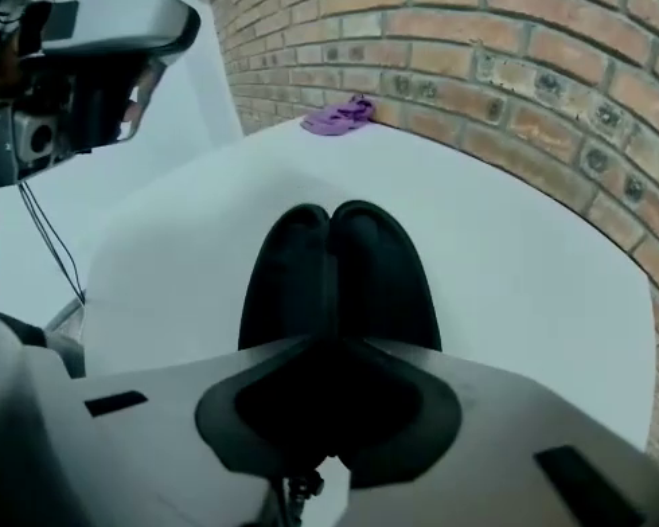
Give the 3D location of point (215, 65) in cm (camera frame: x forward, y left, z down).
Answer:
(68.2, 61.6, -101.8)

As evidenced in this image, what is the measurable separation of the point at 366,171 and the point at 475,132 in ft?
0.682

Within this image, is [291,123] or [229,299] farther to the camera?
[291,123]

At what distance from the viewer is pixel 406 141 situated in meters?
0.322

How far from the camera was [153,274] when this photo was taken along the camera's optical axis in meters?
0.196

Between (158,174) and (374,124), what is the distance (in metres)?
1.372

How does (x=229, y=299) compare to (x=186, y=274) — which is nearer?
(x=229, y=299)

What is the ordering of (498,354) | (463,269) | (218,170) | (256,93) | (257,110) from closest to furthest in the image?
(498,354), (463,269), (218,170), (256,93), (257,110)

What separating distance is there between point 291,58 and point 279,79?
117mm

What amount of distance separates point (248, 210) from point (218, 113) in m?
1.165

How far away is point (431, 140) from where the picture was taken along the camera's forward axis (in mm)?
319

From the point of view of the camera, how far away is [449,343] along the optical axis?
5.40 inches

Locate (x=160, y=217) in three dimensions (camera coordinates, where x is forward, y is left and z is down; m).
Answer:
(0.258, 0.265, -0.065)

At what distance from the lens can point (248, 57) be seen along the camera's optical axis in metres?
0.529

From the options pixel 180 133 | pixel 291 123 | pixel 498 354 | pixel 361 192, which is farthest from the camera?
pixel 180 133

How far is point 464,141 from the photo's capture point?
273 mm

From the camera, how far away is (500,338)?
132mm

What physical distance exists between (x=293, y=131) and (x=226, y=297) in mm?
390

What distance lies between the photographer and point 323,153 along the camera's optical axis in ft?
1.022

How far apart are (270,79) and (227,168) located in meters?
0.532

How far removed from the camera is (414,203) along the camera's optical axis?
22.4cm

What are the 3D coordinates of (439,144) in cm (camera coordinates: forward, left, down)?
(31.0, -20.8, -21.9)

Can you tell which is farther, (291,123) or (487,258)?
(291,123)
